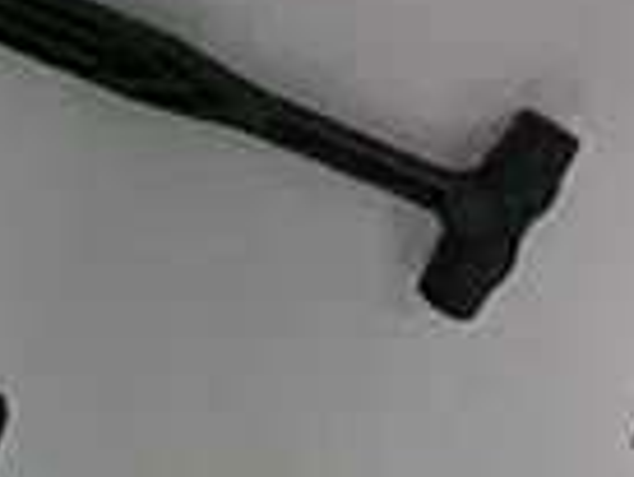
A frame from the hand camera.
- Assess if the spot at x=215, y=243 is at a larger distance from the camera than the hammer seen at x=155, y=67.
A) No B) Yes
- B
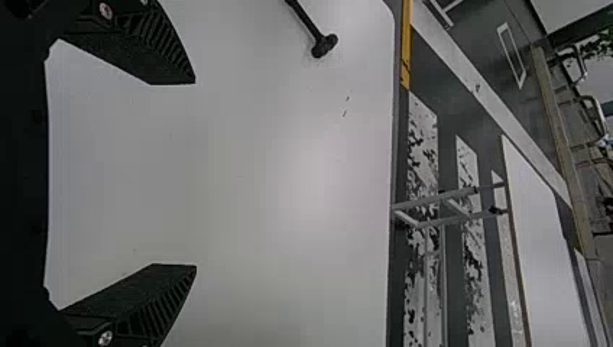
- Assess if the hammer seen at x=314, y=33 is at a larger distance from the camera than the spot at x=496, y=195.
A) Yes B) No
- B
